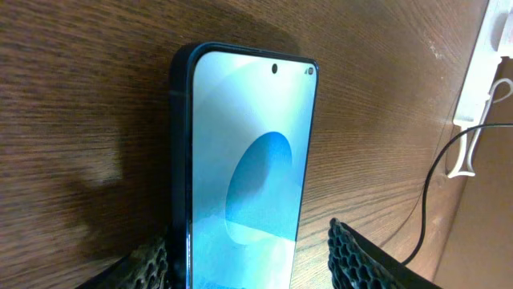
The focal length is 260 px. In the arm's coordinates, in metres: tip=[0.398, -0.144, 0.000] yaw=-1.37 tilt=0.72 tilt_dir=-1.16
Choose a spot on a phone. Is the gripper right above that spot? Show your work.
Phone: pixel (244, 88)
Going straight down, the gripper lands at: (242, 228)
Error right in the image ~ 0.001 m
Error up in the image ~ 0.053 m
Image right, in the arm's axes = (cos(yaw), sin(yaw)) = (cos(-1.37), sin(-1.37)) = (0.199, -0.980)
Image up, in the arm's axes = (-sin(yaw), cos(yaw)) = (0.980, 0.199)
Move = error right * image right + error up * image up = 0.001 * (0.199, -0.980) + 0.053 * (0.980, 0.199) = (0.052, 0.010) m
Target = tip + move = (0.398, -0.144) + (0.052, 0.010) = (0.450, -0.134) m
Length of the move = sqrt(0.052**2 + 0.010**2) = 0.053 m
Lined up (within 0.02 m)? 0.053 >= 0.02, so no
